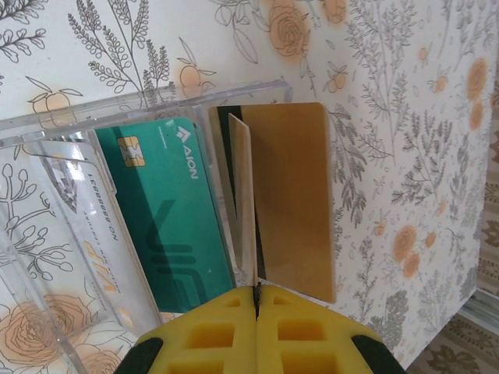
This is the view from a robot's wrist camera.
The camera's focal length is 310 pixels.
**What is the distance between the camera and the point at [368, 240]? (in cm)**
About 27.5 centimeters from the camera.

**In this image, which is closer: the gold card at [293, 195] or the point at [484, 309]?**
That would be the gold card at [293, 195].

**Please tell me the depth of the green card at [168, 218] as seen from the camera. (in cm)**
It's about 11.6 centimeters away.

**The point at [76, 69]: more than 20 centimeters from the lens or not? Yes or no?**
No

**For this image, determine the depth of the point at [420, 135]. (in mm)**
I'd estimate 277 millimeters.

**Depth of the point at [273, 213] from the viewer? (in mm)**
Roughly 130 millimeters from the viewpoint.

